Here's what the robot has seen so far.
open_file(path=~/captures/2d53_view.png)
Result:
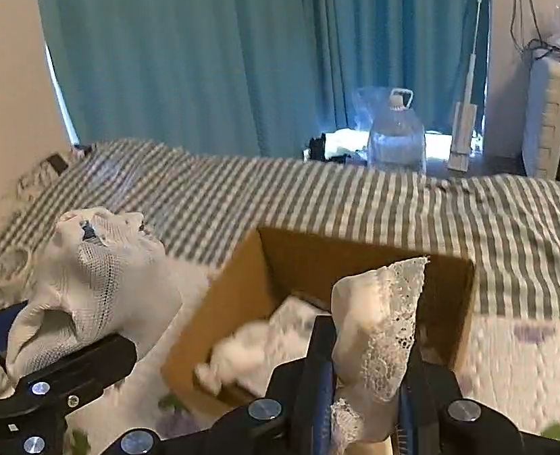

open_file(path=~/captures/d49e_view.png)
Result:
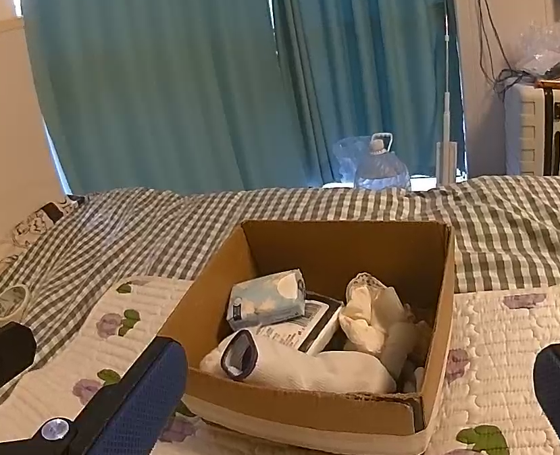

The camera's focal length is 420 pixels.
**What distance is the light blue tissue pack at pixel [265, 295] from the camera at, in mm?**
385mm

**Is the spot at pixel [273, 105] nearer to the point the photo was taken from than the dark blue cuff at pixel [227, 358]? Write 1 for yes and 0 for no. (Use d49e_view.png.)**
0

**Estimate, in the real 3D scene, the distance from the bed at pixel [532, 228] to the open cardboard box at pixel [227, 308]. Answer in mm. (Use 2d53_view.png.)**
378mm

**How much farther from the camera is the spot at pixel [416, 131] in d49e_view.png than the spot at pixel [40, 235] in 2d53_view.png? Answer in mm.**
1432mm

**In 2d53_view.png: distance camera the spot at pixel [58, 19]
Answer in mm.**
806mm

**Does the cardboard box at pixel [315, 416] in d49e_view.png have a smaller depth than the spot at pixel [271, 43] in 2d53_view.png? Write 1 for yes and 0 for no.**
1

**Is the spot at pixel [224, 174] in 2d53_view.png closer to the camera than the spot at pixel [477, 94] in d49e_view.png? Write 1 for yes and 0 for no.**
1

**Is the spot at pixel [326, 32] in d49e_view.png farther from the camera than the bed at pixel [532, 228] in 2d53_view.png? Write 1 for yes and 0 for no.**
1

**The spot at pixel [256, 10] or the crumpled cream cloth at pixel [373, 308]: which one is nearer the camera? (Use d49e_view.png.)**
The crumpled cream cloth at pixel [373, 308]

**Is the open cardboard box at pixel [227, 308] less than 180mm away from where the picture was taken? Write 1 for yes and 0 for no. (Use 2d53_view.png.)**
0

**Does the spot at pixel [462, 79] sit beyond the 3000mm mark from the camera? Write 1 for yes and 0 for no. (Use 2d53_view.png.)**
0

